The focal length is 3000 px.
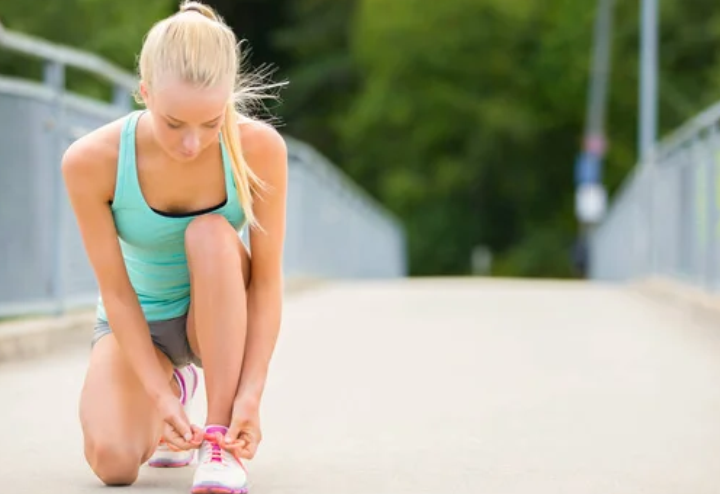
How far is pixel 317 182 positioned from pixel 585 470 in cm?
3088

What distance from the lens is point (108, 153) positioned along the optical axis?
864 centimetres

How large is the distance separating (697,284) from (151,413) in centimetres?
1750

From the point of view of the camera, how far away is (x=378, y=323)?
22.9 metres

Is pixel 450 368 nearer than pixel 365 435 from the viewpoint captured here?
No

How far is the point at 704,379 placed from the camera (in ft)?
47.9

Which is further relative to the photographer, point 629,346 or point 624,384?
point 629,346

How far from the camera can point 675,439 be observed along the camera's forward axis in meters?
10.7

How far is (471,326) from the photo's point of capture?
22026 millimetres

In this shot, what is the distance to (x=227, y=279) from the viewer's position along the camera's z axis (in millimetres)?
8547

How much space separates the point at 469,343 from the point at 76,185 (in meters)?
10.4

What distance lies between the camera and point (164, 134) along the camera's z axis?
810 centimetres

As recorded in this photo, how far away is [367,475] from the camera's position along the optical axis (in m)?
9.11

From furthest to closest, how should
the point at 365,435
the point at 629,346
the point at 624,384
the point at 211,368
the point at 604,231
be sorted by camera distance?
the point at 604,231, the point at 629,346, the point at 624,384, the point at 365,435, the point at 211,368

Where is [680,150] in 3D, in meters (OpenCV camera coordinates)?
(3.14, -0.95, 29.43)

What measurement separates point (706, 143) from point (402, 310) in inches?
131

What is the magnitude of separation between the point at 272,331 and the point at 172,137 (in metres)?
0.96

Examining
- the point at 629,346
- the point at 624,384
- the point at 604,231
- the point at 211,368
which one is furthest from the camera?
the point at 604,231

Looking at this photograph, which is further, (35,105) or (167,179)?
(35,105)

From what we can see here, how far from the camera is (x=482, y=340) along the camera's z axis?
19.4 metres

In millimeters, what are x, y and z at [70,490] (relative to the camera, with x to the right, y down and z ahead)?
(-825, 693, 8549)

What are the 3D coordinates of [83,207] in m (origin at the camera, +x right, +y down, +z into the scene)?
(-0.79, -0.11, 8.58)

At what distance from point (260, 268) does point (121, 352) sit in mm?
492
